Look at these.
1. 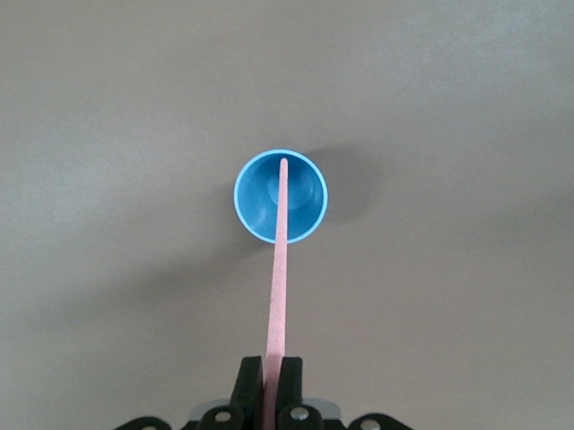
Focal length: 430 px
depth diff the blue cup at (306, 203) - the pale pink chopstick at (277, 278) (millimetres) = 232
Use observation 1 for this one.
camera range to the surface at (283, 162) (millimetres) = 353
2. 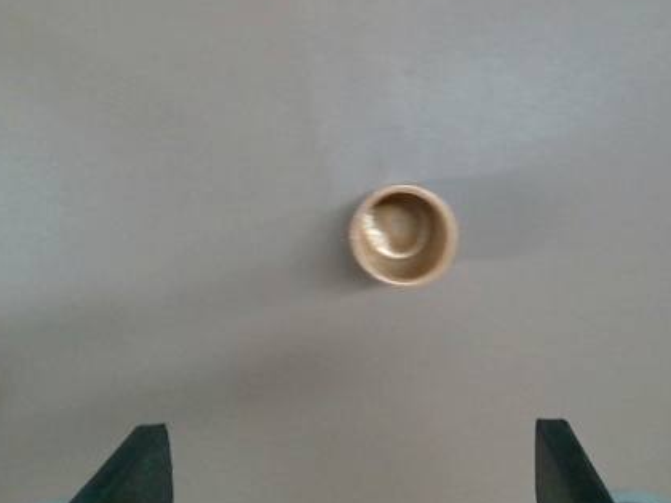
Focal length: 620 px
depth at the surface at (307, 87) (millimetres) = 598
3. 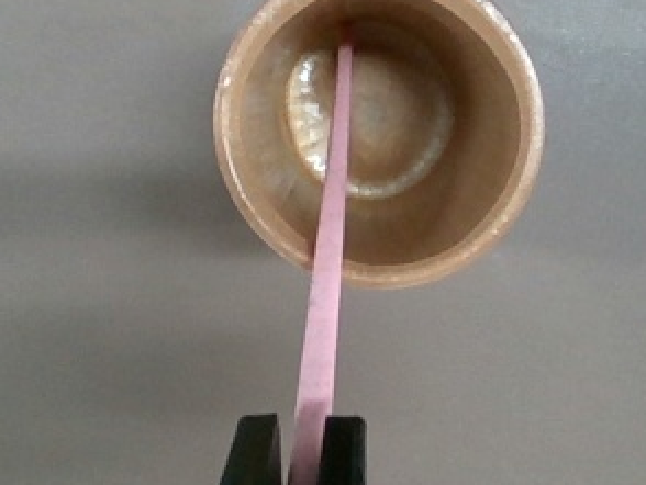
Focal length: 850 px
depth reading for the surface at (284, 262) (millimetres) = 339
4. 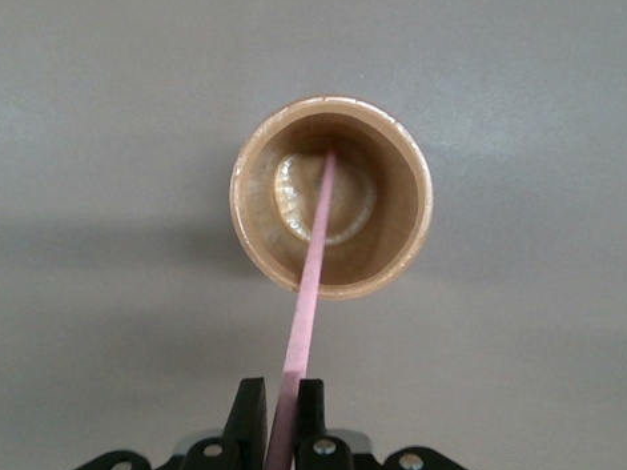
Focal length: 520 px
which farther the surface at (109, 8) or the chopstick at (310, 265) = surface at (109, 8)
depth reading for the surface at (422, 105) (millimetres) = 319
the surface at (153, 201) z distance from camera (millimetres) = 329
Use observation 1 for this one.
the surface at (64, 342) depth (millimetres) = 519
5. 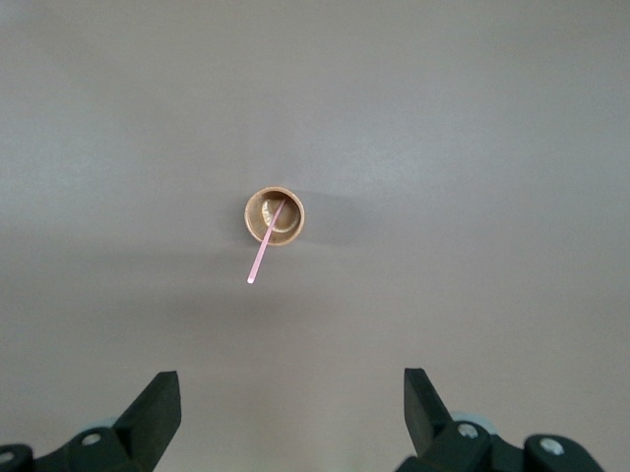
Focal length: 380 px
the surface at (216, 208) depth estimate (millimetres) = 641
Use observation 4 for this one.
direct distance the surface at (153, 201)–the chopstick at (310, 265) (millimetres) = 161
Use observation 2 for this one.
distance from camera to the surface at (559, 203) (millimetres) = 595
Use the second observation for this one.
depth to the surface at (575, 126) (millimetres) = 584
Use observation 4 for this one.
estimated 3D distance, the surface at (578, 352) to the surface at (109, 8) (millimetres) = 371
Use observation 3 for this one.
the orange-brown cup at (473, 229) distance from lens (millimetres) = 212
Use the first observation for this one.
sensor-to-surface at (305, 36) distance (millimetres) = 434
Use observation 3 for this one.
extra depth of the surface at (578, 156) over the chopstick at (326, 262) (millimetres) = 124
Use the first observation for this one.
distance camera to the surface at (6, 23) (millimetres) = 462
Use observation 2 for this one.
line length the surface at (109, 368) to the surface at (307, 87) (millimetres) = 343
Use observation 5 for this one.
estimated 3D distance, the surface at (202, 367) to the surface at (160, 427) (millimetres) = 582
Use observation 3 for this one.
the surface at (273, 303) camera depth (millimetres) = 343
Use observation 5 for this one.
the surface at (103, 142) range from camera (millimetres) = 629
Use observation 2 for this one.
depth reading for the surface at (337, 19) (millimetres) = 587
